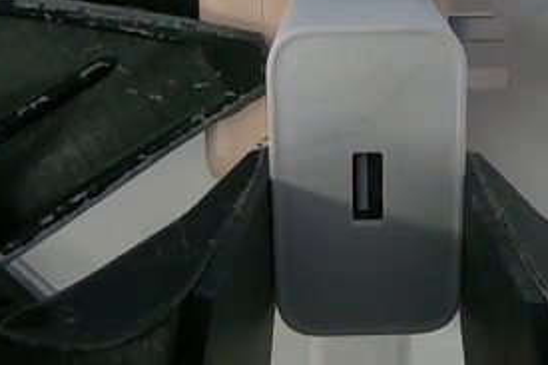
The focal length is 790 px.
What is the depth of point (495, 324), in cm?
9.4
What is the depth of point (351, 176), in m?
0.12
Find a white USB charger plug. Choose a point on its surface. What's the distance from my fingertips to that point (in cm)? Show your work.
Where the fingertips would meet: at (369, 171), depth ≈ 14.9 cm
White USB charger plug: at (365, 164), depth ≈ 12.5 cm
Forward = object depth − fingertip depth = 12.5 − 14.9 = -2.4 cm
Right of the fingertips ≈ 0.0 cm
Down from the fingertips ≈ -0.4 cm
Distance = √(forward² + right² + down²) = √((-2.4)² + 0.0² + (-0.4)²) = 2.4 cm
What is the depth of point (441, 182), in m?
0.13
